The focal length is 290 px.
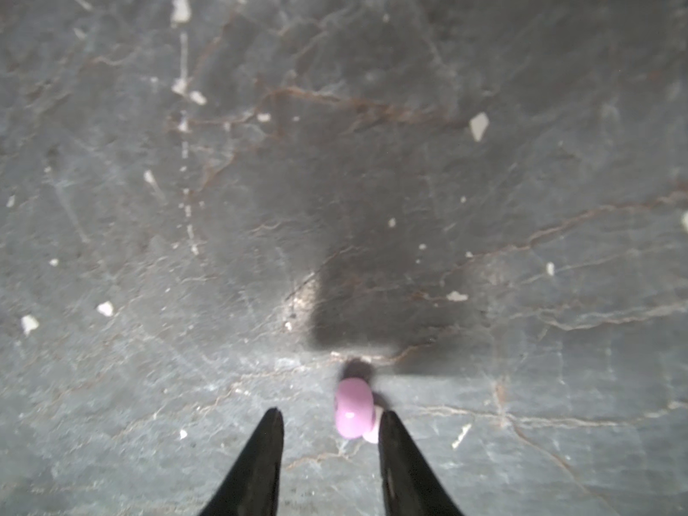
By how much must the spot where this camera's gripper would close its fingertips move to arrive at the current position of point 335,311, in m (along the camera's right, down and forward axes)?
(0.001, -0.033, 0.011)

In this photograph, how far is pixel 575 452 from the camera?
0.364 feet

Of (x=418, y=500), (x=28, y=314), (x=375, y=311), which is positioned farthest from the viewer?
(x=28, y=314)

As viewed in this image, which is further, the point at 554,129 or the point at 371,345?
the point at 371,345

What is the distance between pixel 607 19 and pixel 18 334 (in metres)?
0.250

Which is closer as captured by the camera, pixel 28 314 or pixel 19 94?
pixel 19 94

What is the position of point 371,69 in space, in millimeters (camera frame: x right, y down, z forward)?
(7, -46, 76)

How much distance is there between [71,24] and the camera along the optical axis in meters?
0.083

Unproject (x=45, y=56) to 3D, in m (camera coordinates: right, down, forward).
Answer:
(-0.094, -0.060, 0.087)

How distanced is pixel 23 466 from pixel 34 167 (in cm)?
22.1

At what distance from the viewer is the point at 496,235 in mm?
87

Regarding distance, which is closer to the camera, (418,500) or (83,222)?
(418,500)

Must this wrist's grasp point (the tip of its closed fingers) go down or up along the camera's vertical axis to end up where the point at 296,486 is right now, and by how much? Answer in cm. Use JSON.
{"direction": "down", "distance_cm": 5.9}

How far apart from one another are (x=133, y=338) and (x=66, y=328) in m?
0.037

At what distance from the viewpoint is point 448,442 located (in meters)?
0.119

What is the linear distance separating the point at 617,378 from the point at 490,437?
1.83 inches

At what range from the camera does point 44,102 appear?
0.093 metres

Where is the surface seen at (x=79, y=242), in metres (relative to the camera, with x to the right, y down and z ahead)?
(-0.107, -0.006, 0.112)

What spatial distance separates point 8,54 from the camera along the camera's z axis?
0.291 feet

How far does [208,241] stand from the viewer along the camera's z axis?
0.102 m

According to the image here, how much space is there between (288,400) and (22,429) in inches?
7.49

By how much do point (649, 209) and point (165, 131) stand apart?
0.140 m

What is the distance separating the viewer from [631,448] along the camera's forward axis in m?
0.107

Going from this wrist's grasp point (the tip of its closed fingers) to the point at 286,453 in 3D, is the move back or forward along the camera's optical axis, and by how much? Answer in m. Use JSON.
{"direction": "forward", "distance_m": 0.044}

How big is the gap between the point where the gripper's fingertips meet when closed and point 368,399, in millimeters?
20

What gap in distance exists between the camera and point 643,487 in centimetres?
11.2

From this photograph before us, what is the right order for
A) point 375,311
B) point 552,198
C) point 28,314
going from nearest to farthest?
point 552,198
point 375,311
point 28,314
